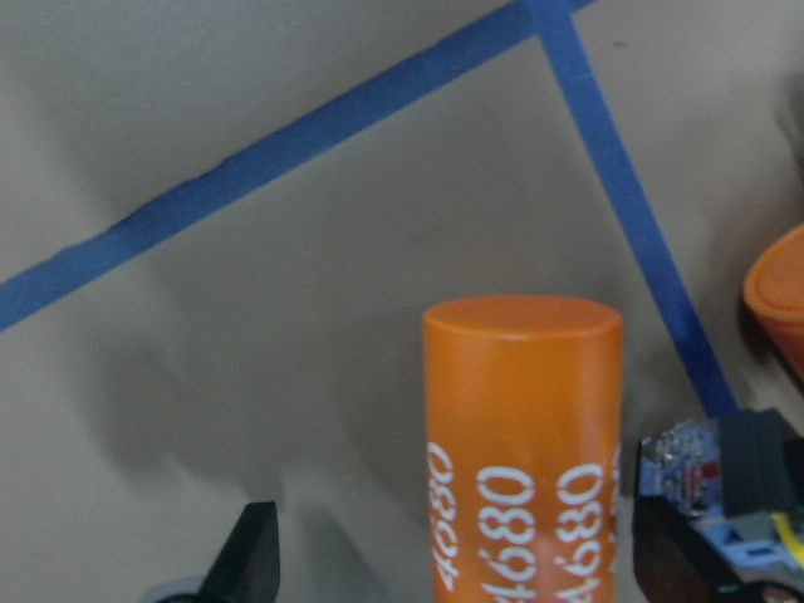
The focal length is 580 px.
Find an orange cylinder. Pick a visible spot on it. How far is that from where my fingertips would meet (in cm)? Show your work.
Where the fingertips would meet: pixel (450, 512), depth: about 16.0 cm
Orange cylinder: pixel (523, 369), depth: about 11.9 cm
Ahead = object depth - fingertip depth = 11.9 - 16.0 = -4.1 cm
Right of the fingertips: about 1.2 cm
Down from the fingertips: about -4.4 cm
Straight-line distance = sqrt(ahead^2 + right^2 + down^2) = sqrt((-4.1)^2 + 1.2^2 + (-4.4)^2) = 6.1 cm
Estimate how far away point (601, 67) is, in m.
0.15
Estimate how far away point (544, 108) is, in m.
0.15
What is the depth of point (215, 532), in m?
0.16
